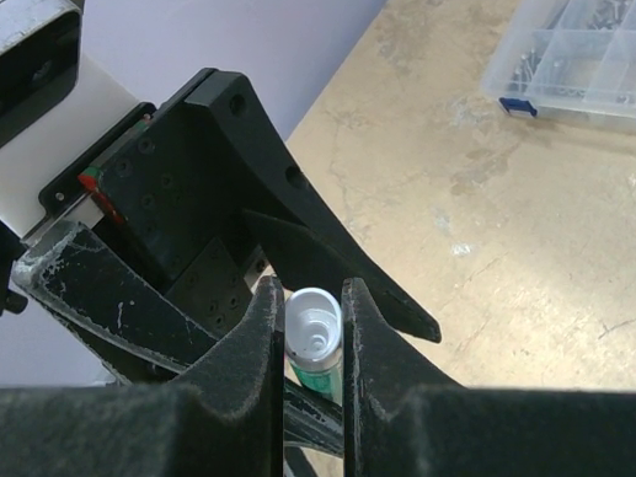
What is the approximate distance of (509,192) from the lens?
1.551 feet

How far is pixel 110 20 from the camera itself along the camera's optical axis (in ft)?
1.93

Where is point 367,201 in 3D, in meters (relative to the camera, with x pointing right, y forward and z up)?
(0.054, 0.585, 0.041)

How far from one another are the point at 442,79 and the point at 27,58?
1.673 ft

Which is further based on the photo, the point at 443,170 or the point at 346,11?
the point at 346,11

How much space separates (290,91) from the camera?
2.414ft

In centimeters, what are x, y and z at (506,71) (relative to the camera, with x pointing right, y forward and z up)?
(16.7, 46.9, 14.8)

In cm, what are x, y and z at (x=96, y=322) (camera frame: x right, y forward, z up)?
(-6.1, 14.8, -2.3)

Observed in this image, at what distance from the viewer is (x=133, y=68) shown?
62.6 cm

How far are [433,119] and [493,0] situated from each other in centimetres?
14.6

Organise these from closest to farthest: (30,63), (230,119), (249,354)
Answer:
1. (249,354)
2. (30,63)
3. (230,119)

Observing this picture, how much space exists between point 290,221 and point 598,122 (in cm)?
35.7

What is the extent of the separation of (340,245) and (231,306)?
0.06 metres

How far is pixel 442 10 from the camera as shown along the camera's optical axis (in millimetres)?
613

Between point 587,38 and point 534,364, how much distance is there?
0.27 m

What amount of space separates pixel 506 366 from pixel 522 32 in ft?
0.96

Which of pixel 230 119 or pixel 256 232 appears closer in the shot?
pixel 230 119

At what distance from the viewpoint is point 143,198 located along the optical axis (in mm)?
172

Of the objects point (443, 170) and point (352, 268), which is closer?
point (352, 268)

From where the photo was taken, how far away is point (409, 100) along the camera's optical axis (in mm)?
595

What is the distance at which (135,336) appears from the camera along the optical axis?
0.504 feet

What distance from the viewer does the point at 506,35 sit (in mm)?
482

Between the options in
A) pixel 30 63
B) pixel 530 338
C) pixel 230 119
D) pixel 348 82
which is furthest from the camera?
pixel 348 82
